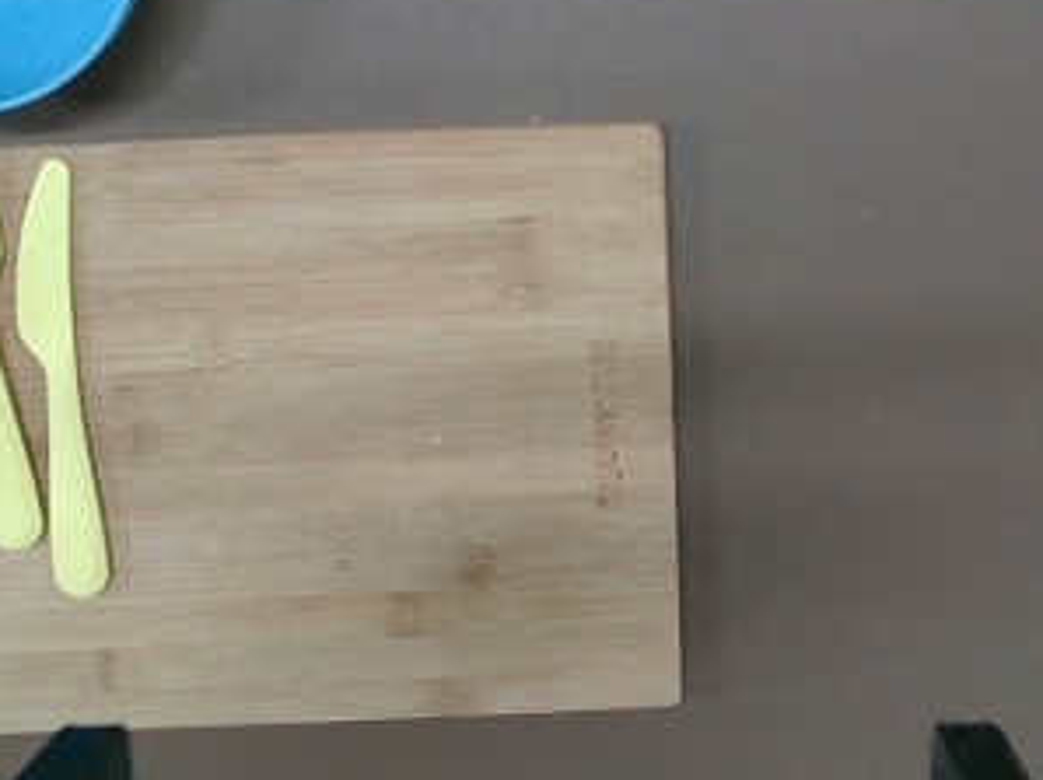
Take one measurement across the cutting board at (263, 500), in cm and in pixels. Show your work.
Actual size ≈ 23.7 cm
Edges: (251, 137), (271, 721)
Size in pixels = √((271 − 251)² + (721 − 137)²) = 584 px
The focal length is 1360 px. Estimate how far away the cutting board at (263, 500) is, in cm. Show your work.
Distance from the camera = focal length × actual size ÷ size in pixels = 1360 × 23.7 ÷ 584 = 55.2 cm
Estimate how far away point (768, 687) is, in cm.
56.8
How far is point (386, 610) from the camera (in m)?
0.55
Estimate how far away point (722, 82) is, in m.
0.54
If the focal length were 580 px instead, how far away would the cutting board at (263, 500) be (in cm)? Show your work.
Distance from the camera = focal length × actual size ÷ size in pixels = 580 × 23.7 ÷ 584 = 23.5 cm
